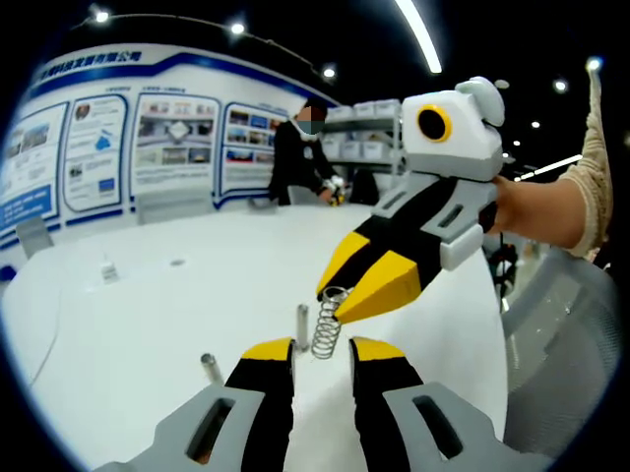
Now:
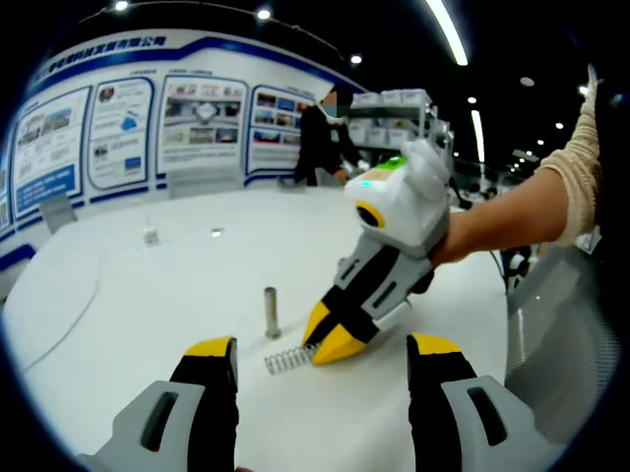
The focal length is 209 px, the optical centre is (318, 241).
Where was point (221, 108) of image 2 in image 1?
[194, 127]
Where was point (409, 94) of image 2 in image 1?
[383, 106]
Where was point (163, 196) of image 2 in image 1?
[135, 220]
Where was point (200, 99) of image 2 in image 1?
[172, 118]
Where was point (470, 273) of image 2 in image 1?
[459, 294]
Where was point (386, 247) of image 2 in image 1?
moved
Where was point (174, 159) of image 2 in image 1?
[147, 181]
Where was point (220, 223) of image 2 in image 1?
[182, 254]
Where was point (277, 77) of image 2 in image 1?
[249, 93]
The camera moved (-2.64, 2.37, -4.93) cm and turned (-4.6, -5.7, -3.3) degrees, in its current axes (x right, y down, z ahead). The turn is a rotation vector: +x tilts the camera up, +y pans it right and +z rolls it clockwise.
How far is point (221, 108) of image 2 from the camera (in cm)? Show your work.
Match in image 1: (194, 127)
Lens distortion: too large to triangulate
Estimated depth ≈ 171.9 cm
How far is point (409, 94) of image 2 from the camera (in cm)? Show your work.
Match in image 1: (383, 106)
Lens distortion: too large to triangulate
Estimated depth ≈ 187.1 cm
